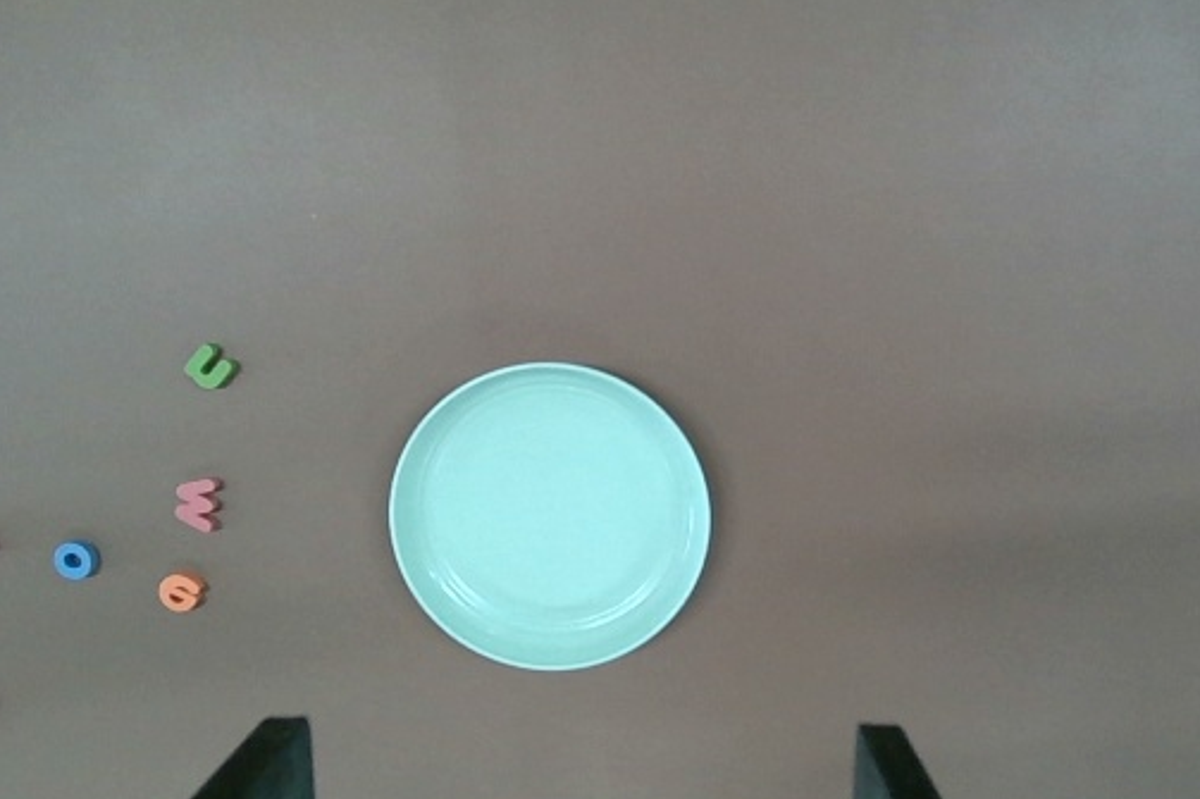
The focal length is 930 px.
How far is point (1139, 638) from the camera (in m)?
0.61
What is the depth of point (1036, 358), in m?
0.58
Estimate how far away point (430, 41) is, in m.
0.55
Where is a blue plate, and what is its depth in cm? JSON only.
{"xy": [547, 513], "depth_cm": 59.3}
